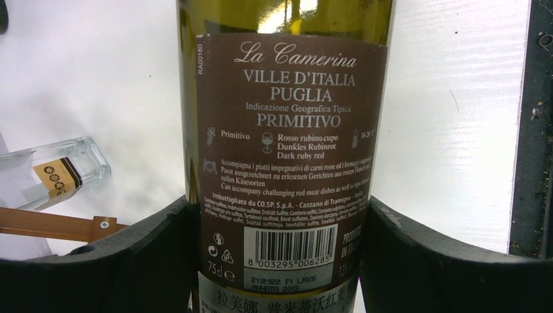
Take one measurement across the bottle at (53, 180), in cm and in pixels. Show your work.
Real size ≈ 6.9 cm
Opposite edges: (46, 145), (58, 202)
Size in the image = sqrt((58 - 46)^2 + (202 - 145)^2) = 58 px
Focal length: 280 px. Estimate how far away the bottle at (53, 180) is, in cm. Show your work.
Distance from the camera = focal length * real size / size in the image = 280 * 6.9 / 58 = 33.3 cm
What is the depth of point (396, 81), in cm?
19.7
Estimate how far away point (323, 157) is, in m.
0.078
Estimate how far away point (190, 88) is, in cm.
8.3
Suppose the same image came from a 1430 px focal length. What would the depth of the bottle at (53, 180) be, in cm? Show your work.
Distance from the camera = focal length * real size / size in the image = 1430 * 6.9 / 58 = 170.1 cm
